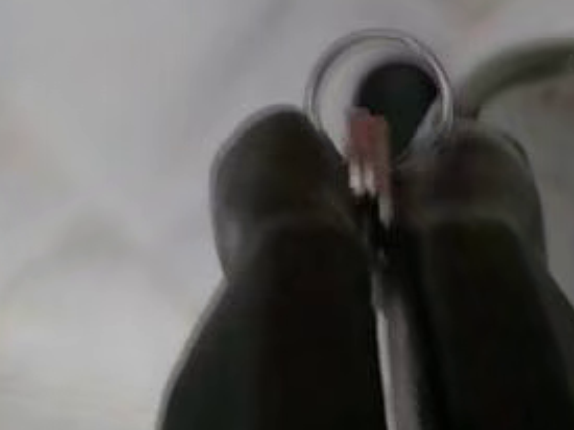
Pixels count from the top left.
From the camera, how far is the surface at (107, 239), in centimeters? Answer: 61.4 centimeters
Less than 40 centimeters from the camera: is that where the surface at (280, 86) is? Answer yes or no. Answer: no
Depth of the surface at (34, 389) from the viewer, in centimeters? Answer: 64.5 centimeters
distance from camera to the surface at (510, 287), in centimeters? Answer: 6.7 centimeters
What's the distance from my viewpoint to the surface at (412, 203), in centimeters? Answer: 8.3 centimeters
What's the length of the vector from the surface at (280, 86) to the surface at (34, 389), in centimeters? Answer: 29.4 centimeters
